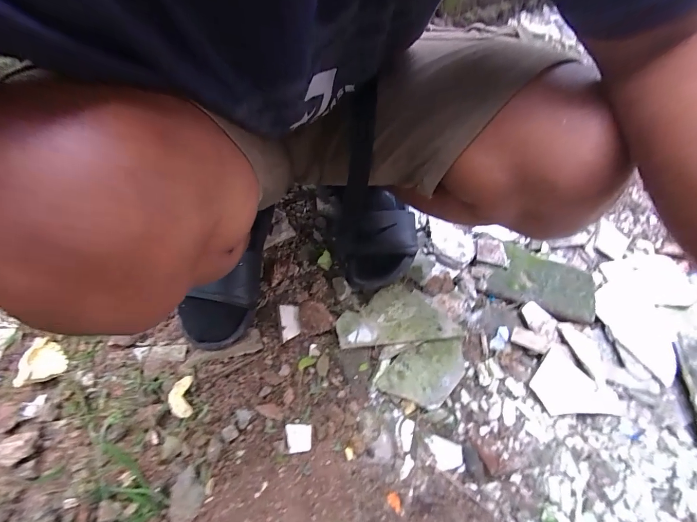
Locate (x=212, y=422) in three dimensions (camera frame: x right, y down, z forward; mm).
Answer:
(-177, 210, 439)

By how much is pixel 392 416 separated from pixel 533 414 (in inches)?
7.49

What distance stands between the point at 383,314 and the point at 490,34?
370 millimetres

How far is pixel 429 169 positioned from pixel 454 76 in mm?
78

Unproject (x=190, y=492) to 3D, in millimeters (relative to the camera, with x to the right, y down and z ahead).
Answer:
(-182, 267, 390)

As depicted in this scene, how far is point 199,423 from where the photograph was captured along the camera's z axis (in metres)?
0.44

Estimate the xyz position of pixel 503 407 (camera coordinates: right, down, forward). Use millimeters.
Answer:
(213, 200, 464)

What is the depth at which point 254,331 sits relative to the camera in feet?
1.62

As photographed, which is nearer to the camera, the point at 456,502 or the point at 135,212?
the point at 135,212

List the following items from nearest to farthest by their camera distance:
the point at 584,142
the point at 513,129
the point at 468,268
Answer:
1. the point at 584,142
2. the point at 513,129
3. the point at 468,268

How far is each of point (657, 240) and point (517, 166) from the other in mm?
628

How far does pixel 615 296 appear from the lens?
585 millimetres

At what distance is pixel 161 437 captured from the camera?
0.42m

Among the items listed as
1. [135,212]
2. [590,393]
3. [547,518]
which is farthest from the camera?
[590,393]

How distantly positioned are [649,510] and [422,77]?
553 millimetres

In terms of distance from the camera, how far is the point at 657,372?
0.51 m

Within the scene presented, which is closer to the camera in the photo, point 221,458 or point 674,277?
point 221,458

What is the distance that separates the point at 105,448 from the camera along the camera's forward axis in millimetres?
401

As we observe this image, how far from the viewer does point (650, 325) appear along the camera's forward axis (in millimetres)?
546

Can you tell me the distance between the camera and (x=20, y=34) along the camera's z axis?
4.69 inches

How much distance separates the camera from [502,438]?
0.44 metres

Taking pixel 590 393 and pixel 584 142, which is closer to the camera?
pixel 584 142
